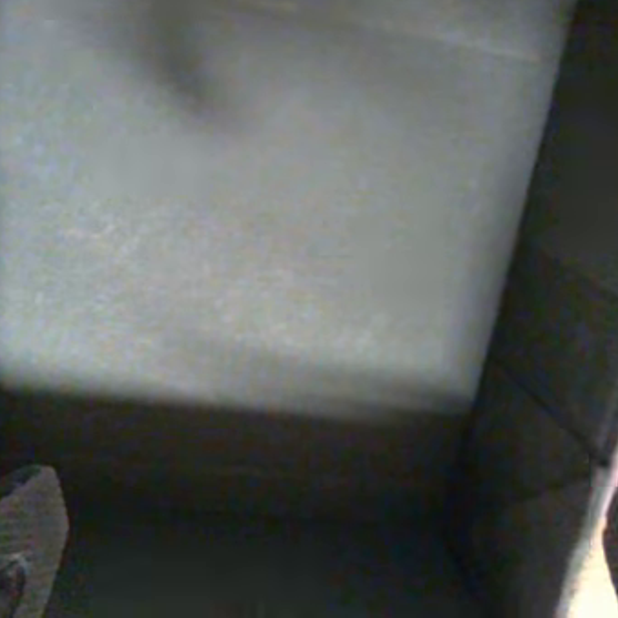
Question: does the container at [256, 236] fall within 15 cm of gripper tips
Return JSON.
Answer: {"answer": true}

